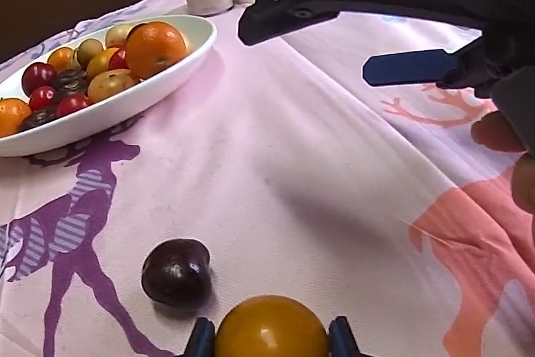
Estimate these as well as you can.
<question>Does a 1.2 cm opening suffice to grasp the dark purple plum across its width? (Y/N)</question>
<answer>N</answer>
<question>How far is the white oval plate from where the picture was taken?</question>
<answer>24.9 cm</answer>
